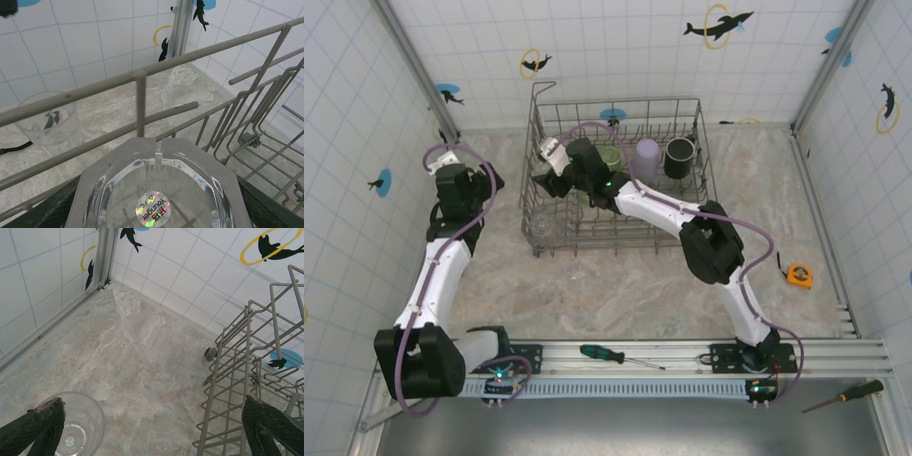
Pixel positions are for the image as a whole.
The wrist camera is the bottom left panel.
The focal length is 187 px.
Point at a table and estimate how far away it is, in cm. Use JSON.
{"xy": [142, 346], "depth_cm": 42.0}
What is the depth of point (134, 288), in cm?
55.2
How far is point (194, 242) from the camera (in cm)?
41.1
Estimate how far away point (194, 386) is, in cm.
39.9
